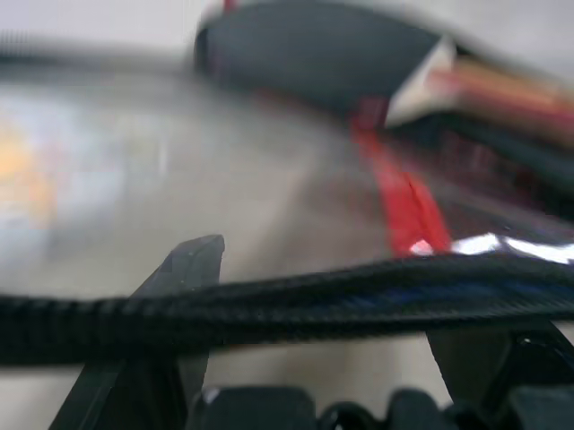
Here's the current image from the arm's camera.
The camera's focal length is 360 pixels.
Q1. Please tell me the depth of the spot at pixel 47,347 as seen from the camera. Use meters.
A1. 0.064 m

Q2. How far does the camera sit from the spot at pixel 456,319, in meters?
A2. 0.083 m

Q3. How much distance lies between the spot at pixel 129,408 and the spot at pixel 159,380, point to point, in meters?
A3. 0.008 m

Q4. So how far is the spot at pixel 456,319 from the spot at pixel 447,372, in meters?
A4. 0.016 m

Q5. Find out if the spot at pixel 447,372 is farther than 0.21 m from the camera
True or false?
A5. false

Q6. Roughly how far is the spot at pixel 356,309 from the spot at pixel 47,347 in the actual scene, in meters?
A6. 0.065 m

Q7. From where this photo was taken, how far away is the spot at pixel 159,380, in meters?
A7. 0.071 m

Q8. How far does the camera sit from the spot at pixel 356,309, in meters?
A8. 0.087 m

